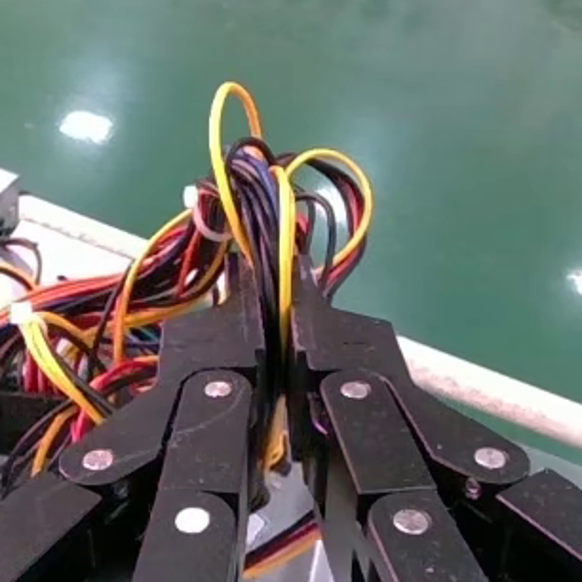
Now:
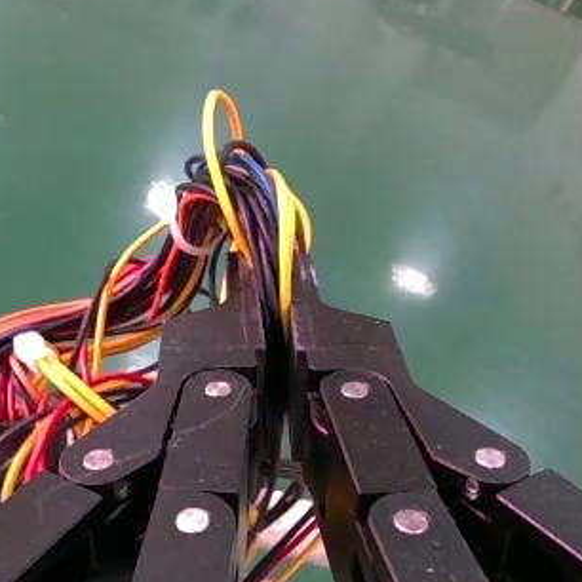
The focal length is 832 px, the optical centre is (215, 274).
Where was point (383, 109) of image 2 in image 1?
[549, 105]
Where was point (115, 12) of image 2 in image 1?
[281, 21]
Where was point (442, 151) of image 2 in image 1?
out of view
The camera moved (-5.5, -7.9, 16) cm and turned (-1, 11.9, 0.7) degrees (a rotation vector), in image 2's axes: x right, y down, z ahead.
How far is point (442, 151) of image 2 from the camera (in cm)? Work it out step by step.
Same point in image 1: out of view, so can't triangulate
Depth ~ 309.7 cm
